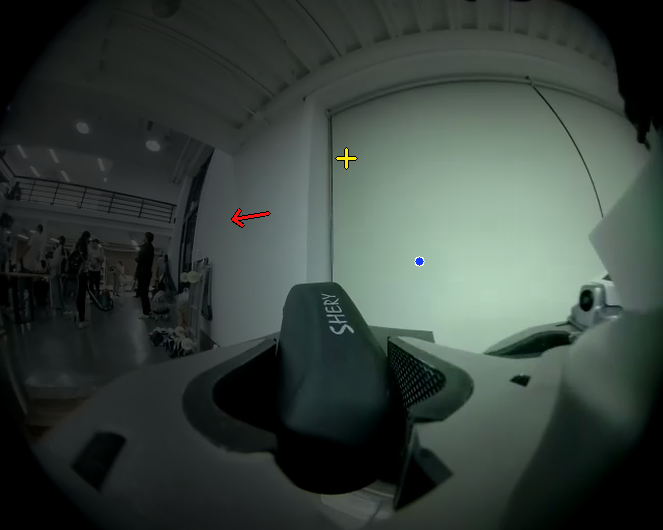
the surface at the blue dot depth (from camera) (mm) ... 713
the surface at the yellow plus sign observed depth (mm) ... 954
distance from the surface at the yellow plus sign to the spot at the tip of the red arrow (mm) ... 1121
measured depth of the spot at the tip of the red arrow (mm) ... 1295
